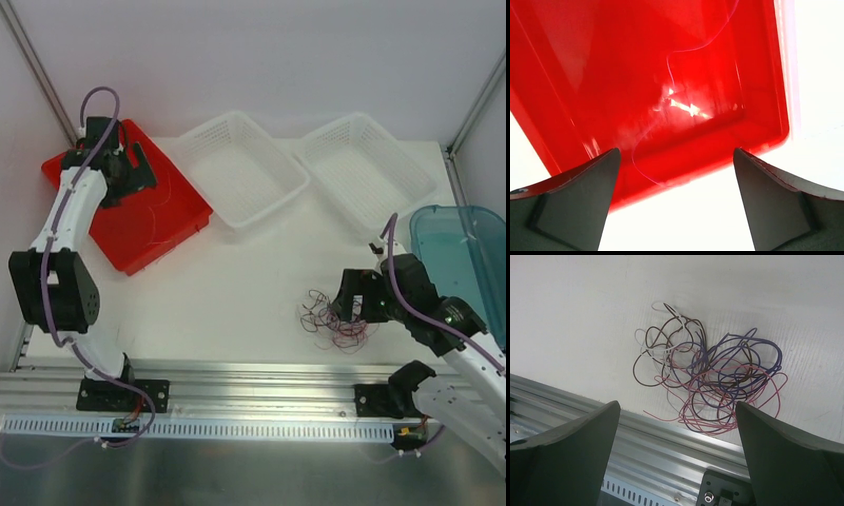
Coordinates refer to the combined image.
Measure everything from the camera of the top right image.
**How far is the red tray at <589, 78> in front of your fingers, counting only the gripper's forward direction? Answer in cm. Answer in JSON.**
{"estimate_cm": 13.9}

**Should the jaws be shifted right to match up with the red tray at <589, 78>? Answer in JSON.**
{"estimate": false}

